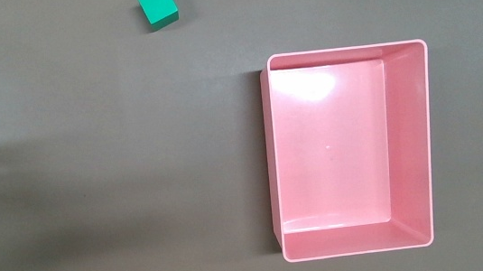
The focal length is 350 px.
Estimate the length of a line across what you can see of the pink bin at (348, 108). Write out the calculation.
Physical span ≈ 32.5 cm
Opposite edges: (342, 48), (360, 253)
Span in pixels = √((360 − 342)² + (253 − 48)²) = 206 px
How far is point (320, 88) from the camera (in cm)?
61.6
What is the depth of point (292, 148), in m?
0.627
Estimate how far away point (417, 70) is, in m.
0.540
